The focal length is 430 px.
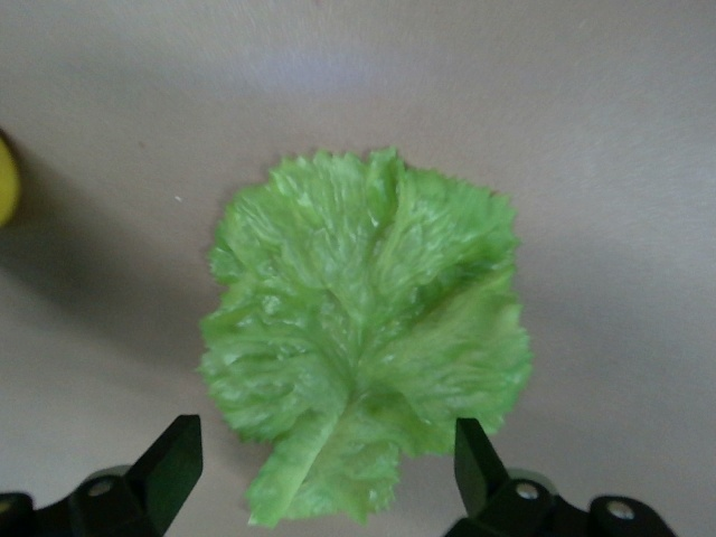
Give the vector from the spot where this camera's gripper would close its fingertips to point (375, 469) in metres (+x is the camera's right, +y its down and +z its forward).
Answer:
(0.017, 0.021, 0.011)

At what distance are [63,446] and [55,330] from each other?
58mm

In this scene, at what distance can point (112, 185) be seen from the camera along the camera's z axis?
15.9 centimetres

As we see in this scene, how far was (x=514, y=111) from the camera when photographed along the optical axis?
0.147 meters

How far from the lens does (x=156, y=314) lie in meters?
0.174

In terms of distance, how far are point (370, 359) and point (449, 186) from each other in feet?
0.221

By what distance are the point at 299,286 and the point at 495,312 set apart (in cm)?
6.9

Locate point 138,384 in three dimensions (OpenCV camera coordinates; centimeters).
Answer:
(-9.5, 4.9, 18.3)

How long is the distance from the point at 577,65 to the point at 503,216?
5.4 centimetres

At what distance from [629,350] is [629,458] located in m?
0.052

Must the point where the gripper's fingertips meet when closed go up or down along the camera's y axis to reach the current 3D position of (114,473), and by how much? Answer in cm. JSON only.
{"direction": "down", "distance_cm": 3.1}

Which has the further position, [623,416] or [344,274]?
[623,416]

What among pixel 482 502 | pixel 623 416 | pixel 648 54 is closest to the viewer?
pixel 482 502

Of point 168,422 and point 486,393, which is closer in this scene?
point 486,393

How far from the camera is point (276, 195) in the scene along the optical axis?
0.150 meters

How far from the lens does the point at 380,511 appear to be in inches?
7.78

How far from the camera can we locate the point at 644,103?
0.144 metres

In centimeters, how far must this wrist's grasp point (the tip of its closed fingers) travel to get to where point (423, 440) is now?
3.5

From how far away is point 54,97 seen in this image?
15.1cm

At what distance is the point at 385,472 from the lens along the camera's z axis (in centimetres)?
17.7

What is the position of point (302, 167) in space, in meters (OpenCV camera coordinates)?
(-0.020, -0.036, 0.150)

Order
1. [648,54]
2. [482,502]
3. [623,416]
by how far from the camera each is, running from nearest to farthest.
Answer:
[482,502] < [648,54] < [623,416]

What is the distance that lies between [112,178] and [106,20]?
0.052 metres

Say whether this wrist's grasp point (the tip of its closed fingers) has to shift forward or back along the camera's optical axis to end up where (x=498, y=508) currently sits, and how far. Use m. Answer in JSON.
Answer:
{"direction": "back", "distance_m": 0.065}

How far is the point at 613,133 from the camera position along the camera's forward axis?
0.483ft

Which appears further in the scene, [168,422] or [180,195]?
[168,422]

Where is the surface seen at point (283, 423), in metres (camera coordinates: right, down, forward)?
(-0.028, 0.055, 0.154)
